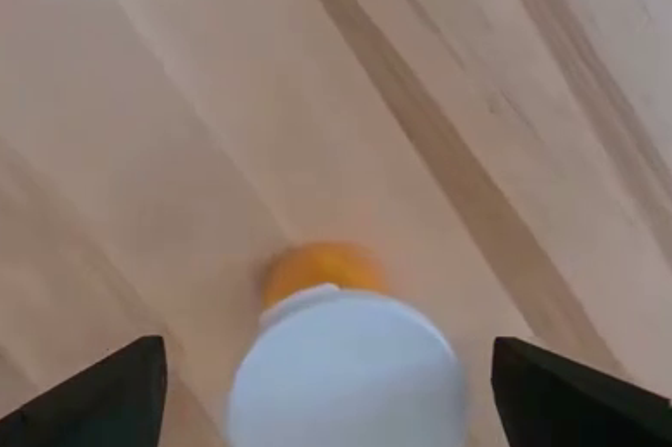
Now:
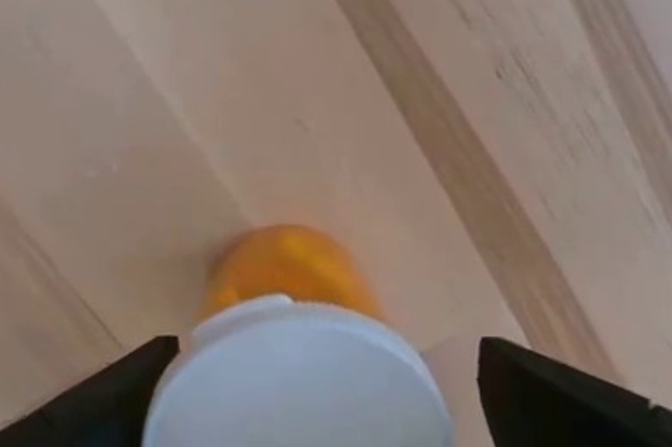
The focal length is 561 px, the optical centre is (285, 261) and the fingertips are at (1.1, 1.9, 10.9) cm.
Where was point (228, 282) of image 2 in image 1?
[275, 293]
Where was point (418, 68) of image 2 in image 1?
[424, 106]
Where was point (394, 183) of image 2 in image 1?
[410, 202]
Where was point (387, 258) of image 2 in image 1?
[409, 266]
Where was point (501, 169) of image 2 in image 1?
[500, 188]
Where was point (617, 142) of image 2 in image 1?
[597, 160]
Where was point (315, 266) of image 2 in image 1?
[350, 275]
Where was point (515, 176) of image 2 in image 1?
[512, 193]
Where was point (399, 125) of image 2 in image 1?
[411, 152]
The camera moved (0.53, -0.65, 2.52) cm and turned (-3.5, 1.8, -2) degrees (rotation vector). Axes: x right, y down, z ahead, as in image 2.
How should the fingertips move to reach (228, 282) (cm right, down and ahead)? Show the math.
Match in image 1: (275, 293)
Lens distortion: small
Without the rotation = (275, 293) rotated by (3.5, -1.8, 2) degrees = (257, 258)
Disparity in x = 257 − 228 = 29 px
Pixels from centre = 257 − 285 = -28 px
Depth = (focal length × move right − pixels from centre × move ahead) / disparity = (561 × 0.53 − (-28) × 2.52) / 29 = (297.33 − (-70.56)) / 29 = 367.89 / 29 = 12.7 cm
Right of the camera = (x − centre x) × depth / focal length = (228 − 285) × 12.7 / 561 = -1.3 cm
Down from the camera = (y − centre y) × depth / focal length = (282 − 261) × 12.7 / 561 = 0.5 cm
Offset = (right, down, depth) − fingertips = (-1.3, 0.5, 12.7) − (1.1, 1.9, 10.9) = (-2.4, -1.4, 1.8) cm
Would the fingertips close on that exact spot? no
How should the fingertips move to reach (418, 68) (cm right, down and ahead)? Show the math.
Match in image 1: (424, 106)
Lens distortion: small
Without the rotation = (424, 106) rotated by (3.5, -1.8, 2) degrees = (414, 74)
Disparity in y = 74 − 68 = 6 px, too small to triangulate
Depth by eye ≈ 12.5 cm
Right of the camera = (x − centre x) × depth / focal length = (418 − 285) × 12.5 / 561 = 3.0 cm
Down from the camera = (y − centre y) × depth / focal length = (68 − 261) × 12.5 / 561 = -4.3 cm
Offset = (right, down, depth) − fingertips = (3.0, -4.3, 12.5) − (1.1, 1.9, 10.9) = (1.9, -6.2, 1.6) cm
Would the fingertips close on that exact spot? no
